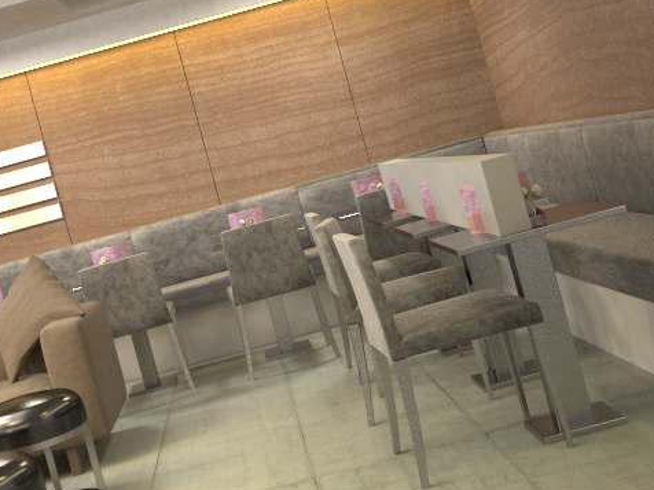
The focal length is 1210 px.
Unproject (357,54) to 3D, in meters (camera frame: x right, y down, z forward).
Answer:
(0.19, -1.19, 7.57)

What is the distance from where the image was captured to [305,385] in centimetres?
568

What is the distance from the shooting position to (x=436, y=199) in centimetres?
466

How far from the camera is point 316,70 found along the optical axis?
24.8 feet

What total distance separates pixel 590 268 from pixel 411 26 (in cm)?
349

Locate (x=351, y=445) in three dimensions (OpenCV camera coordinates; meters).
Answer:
(0.08, 0.71, 4.38)

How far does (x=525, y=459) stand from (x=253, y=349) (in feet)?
11.7

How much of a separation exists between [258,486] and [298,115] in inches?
149

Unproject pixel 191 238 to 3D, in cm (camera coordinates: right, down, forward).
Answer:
(-83, -4, 738)

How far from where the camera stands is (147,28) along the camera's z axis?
23.9 feet

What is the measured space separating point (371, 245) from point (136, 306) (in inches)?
48.2

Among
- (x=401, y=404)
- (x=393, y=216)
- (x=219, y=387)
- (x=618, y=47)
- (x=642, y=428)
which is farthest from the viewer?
(x=219, y=387)

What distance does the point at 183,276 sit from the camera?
7391 millimetres

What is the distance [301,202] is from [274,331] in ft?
2.69

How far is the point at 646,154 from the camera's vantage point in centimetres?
473

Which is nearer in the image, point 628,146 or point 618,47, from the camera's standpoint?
point 628,146

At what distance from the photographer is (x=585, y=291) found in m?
4.90

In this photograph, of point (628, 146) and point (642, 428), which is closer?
point (642, 428)

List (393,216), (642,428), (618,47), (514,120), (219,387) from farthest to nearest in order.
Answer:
(514,120)
(219,387)
(393,216)
(618,47)
(642,428)

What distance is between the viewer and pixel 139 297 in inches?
240

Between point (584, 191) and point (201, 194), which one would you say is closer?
point (584, 191)

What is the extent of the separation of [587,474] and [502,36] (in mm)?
4070

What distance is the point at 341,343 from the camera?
6.55m
